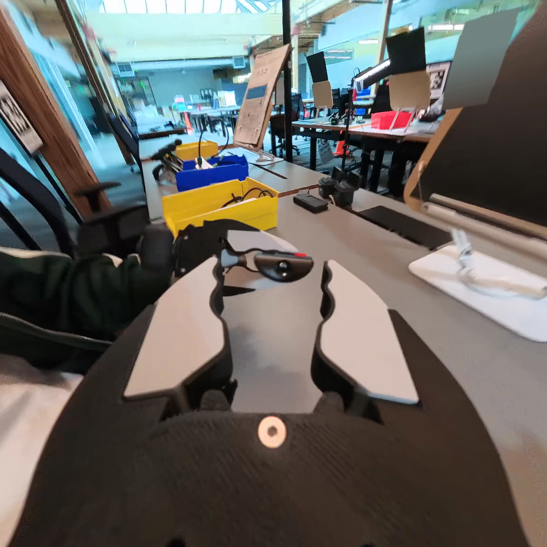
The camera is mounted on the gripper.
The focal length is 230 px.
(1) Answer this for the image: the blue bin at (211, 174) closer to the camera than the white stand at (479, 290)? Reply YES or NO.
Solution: NO
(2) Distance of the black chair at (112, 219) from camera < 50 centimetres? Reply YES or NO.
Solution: NO
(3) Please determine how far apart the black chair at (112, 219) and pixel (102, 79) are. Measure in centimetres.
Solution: Approximately 578 centimetres
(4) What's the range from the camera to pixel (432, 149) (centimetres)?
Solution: Approximately 40 centimetres
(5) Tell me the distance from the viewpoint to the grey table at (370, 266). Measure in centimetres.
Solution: Approximately 50 centimetres
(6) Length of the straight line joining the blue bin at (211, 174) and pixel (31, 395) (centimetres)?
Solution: Approximately 81 centimetres
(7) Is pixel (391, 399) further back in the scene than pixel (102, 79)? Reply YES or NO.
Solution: NO
